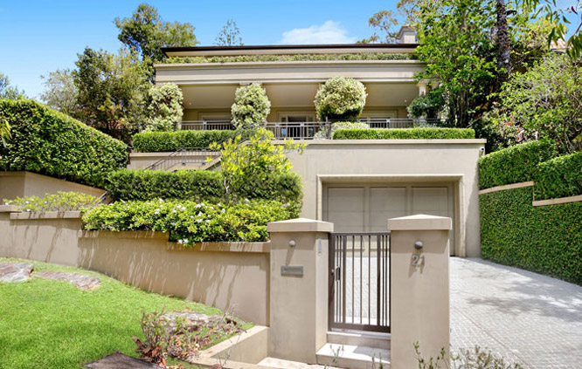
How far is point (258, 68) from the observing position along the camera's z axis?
18.6 meters

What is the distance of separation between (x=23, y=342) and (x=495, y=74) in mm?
18954

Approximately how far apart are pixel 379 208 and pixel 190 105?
40.3 feet

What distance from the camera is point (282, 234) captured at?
6160mm

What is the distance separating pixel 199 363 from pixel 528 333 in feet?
17.4

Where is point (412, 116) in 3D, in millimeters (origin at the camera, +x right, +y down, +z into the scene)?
(5478, -3085, 17859)

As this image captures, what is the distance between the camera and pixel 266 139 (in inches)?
365

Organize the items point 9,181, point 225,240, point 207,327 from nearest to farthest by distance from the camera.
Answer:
1. point 207,327
2. point 225,240
3. point 9,181

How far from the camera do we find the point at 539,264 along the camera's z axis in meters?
10.6

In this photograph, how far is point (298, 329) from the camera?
5.85 m

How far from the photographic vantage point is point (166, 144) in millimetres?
15789

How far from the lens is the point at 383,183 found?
580 inches

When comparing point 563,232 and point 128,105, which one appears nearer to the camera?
point 563,232

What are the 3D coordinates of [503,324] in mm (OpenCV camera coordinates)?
(3749, 2464, 6953)

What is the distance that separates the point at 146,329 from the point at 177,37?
89.6ft

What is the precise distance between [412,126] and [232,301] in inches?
577

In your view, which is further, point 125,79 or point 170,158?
point 125,79

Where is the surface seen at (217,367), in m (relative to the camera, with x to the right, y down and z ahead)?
(-0.82, 2.05, 4.40)

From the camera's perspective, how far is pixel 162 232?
7.62m

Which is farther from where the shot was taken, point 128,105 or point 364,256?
point 128,105

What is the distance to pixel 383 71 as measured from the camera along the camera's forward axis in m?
18.4

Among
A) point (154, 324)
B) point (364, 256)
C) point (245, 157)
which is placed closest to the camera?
point (154, 324)

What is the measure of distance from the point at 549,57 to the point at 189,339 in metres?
13.9
